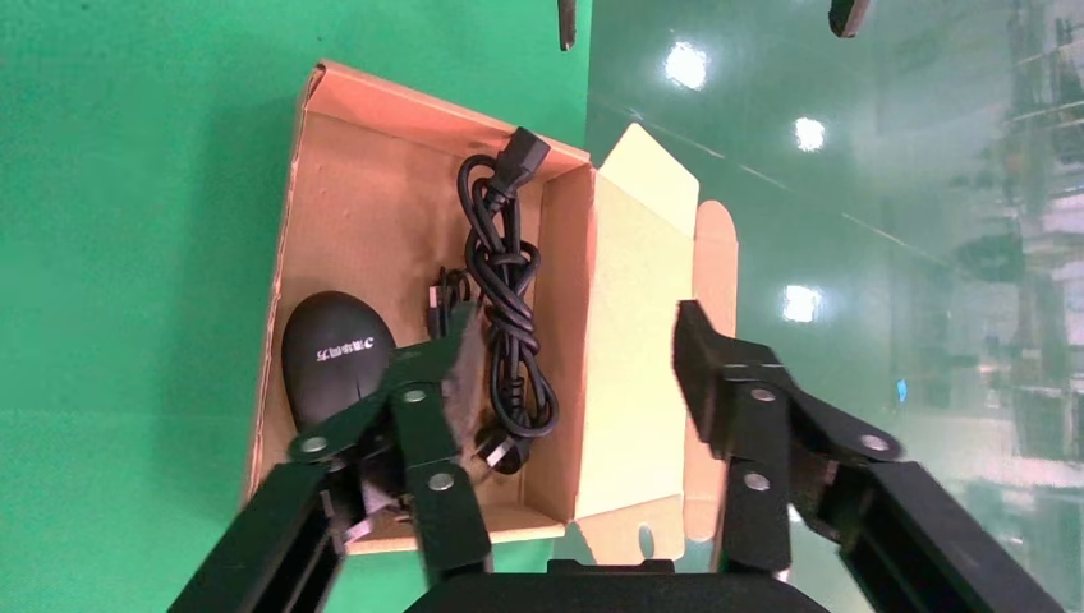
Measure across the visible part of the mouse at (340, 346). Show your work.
True size: about 5.7 cm
Opposite edges: (282, 375), (385, 324)
Apparent size = sqrt((385 - 282)^2 + (375 - 324)^2) = 115 px
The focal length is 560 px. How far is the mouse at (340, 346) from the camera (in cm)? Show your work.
Depth = focal length * true size / apparent size = 560 * 5.7 / 115 = 27.8 cm
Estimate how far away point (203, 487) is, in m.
0.264
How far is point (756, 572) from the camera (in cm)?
7.7
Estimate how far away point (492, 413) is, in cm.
32.8
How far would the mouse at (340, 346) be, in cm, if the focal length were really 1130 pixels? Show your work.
Depth = focal length * true size / apparent size = 1130 * 5.7 / 115 = 56.0 cm
